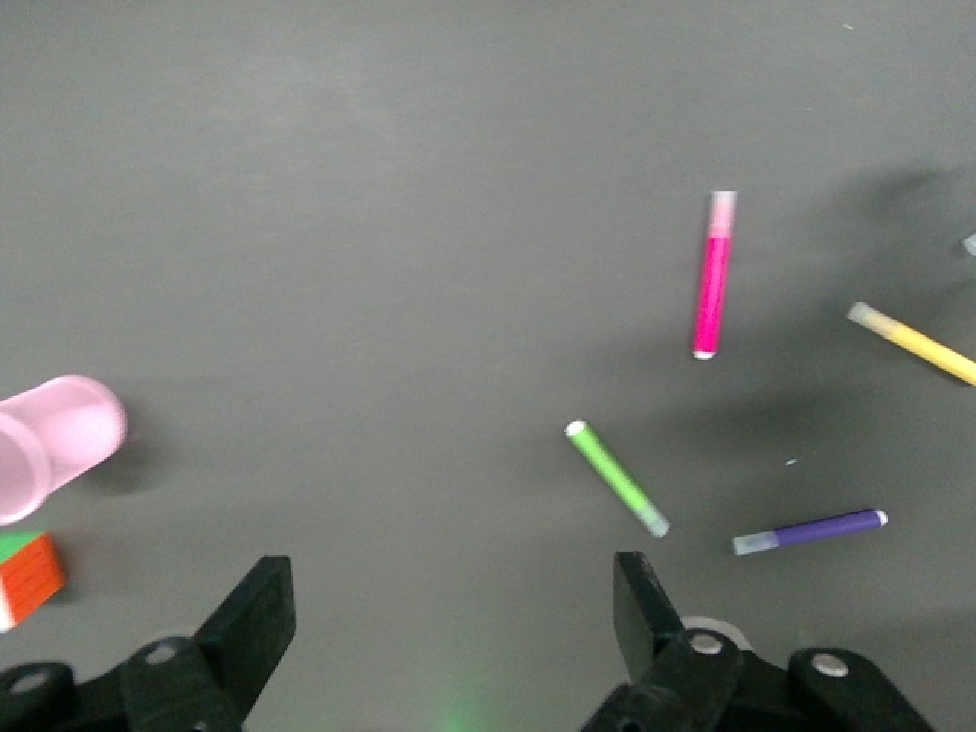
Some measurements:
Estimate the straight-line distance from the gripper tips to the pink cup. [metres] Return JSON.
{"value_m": 0.44}
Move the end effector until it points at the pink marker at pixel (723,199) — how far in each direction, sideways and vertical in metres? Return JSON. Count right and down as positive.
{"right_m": 0.19, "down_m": -0.17}
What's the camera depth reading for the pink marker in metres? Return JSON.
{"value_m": 0.45}
